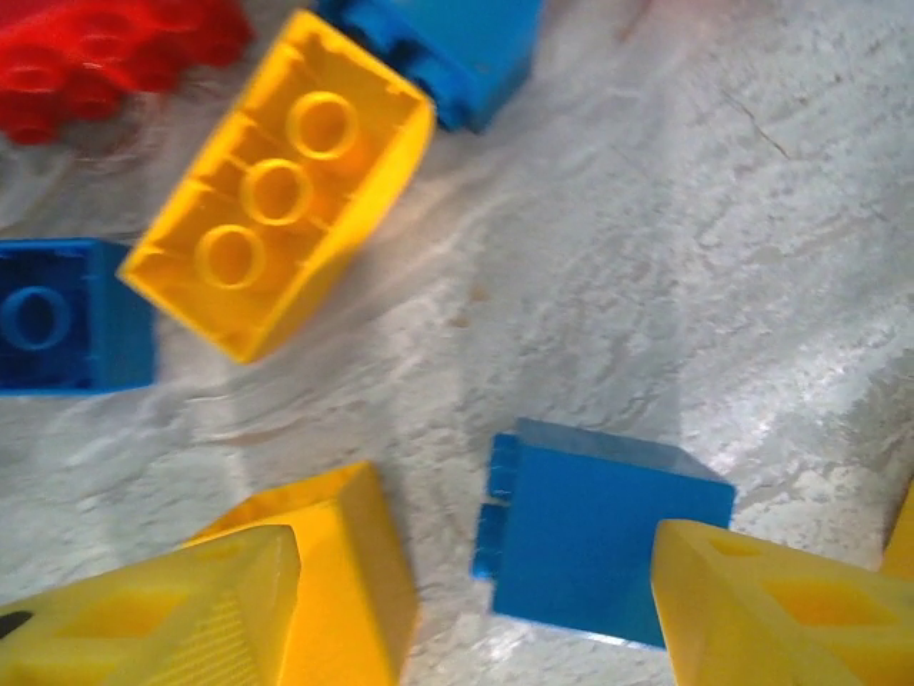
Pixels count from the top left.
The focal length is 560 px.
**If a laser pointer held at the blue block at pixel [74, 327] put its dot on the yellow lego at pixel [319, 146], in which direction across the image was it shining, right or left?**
right

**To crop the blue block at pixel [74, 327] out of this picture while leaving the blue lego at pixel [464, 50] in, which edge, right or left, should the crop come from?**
left

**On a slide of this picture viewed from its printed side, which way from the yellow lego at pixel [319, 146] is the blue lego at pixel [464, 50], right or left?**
right

